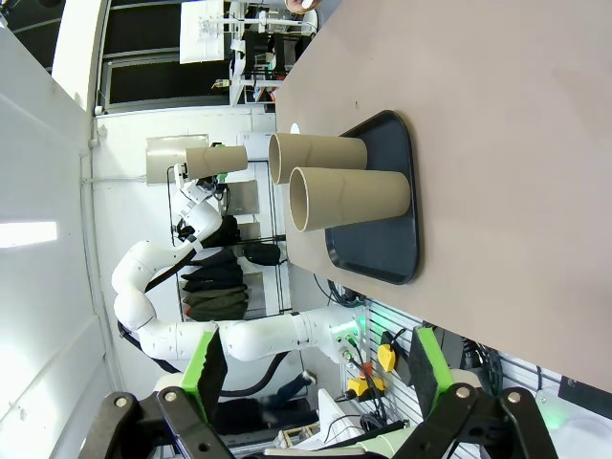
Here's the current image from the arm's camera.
1. Tell which is farther away: the tray at <382, 240> or point <259, 254>.
point <259, 254>
2. Looking at this photo, what's the depth of point <44, 387> in m? Digits only.
1.88
3. By what amount is point <280, 25> deeper than point <376, 68> in m? Digits only.
2.28
4. How far away from the viewer does point <103, 70> sit in m? Digits only.
3.47
5. Distance of point <77, 120> from the lens in m? Digits only.
3.08
6. Next, the distance between point <77, 120> and the tray at <382, 240>. Answer in m. Digits only.
3.88
7. Say the depth of point <360, 257>. Answer in m. Digits only.
0.65
